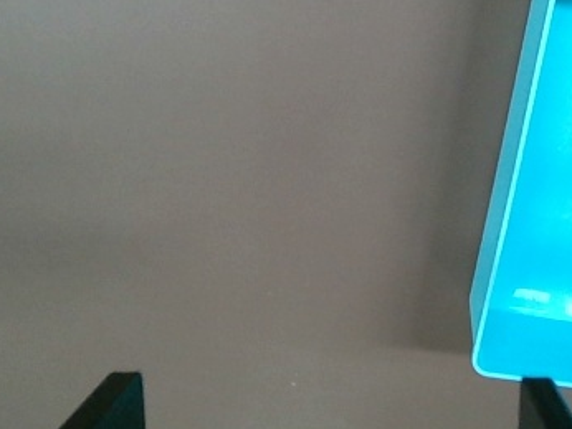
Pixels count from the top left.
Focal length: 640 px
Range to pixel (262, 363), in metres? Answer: The distance from the camera to pixel (262, 363) is 0.634 metres.
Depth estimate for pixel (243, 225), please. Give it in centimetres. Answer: The camera sees pixel (243, 225) at a depth of 59.1 centimetres.
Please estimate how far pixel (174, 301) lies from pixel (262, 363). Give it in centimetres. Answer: Between pixel (174, 301) and pixel (262, 363), the distance is 10.2 centimetres.
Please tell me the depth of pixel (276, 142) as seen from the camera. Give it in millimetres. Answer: The distance from the camera to pixel (276, 142) is 562 millimetres.
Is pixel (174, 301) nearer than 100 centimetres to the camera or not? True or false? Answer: True.
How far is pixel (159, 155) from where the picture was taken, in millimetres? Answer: In this image, the depth of pixel (159, 155) is roughly 582 millimetres.
